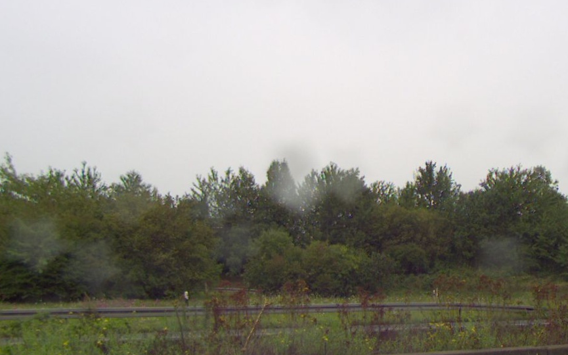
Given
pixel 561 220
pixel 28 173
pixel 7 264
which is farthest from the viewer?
pixel 561 220

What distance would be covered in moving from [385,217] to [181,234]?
29.9 m

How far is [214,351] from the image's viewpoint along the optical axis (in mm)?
4517

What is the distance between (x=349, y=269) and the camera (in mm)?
41092

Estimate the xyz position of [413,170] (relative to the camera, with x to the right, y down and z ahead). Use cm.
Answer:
(1474, -77, 7363)

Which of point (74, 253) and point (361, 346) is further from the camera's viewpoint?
point (74, 253)

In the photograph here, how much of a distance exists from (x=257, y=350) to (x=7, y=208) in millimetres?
37009

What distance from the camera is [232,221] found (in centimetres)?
6421

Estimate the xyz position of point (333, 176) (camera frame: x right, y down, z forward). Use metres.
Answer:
(4.93, -0.08, 64.08)

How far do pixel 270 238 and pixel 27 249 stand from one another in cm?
1566

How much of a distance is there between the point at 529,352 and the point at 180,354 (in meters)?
2.83

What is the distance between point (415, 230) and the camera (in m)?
61.2

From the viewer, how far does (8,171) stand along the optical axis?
36.4 meters

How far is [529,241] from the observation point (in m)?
59.4

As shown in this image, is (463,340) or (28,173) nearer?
(463,340)

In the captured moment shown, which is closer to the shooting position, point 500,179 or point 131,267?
point 131,267

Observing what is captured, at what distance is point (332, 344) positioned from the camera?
4.77 m

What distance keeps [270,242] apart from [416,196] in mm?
29337

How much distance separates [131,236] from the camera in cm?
3395

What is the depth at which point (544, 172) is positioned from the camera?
218 ft

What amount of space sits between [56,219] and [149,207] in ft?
15.4

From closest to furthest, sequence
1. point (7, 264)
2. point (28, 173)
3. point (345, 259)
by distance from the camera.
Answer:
point (7, 264) < point (28, 173) < point (345, 259)

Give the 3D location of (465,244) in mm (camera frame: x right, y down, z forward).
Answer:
(18138, 6351, 63431)
